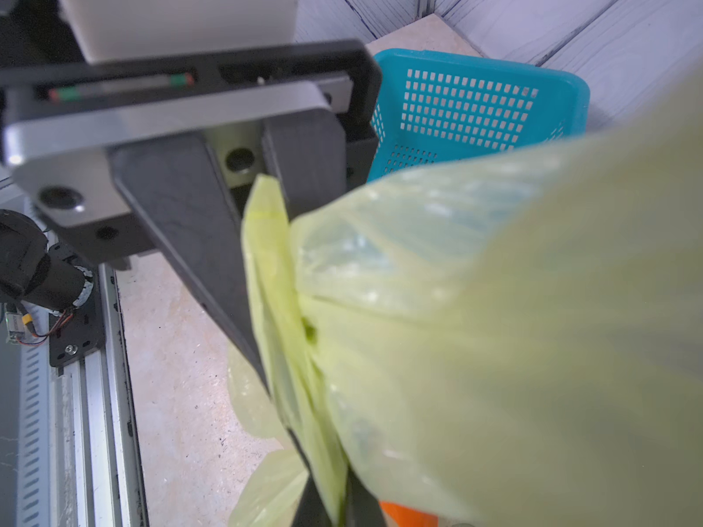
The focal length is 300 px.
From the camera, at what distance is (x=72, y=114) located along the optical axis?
6.1 centimetres

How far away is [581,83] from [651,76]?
103mm

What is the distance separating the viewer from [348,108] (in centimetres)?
9.6

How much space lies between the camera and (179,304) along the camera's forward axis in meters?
0.403

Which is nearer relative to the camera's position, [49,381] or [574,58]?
[49,381]

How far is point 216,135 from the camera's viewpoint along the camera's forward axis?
0.221ft

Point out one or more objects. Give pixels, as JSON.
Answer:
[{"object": "teal mesh basket", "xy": [472, 105]}, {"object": "bag handle", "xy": [271, 273]}]

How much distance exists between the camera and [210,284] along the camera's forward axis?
0.062 meters

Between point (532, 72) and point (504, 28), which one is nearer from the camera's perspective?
point (532, 72)

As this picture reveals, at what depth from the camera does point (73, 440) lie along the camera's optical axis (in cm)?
33.7

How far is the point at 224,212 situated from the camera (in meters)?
0.064

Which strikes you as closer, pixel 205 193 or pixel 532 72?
pixel 205 193

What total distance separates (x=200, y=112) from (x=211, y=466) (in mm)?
370

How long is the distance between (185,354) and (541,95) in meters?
0.529

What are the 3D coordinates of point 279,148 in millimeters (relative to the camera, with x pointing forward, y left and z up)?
(69, 17, 24)

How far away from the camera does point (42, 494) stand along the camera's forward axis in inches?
12.36

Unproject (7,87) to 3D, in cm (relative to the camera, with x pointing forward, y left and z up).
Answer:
(6.1, 7.2, 3.4)

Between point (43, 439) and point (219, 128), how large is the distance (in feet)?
1.638
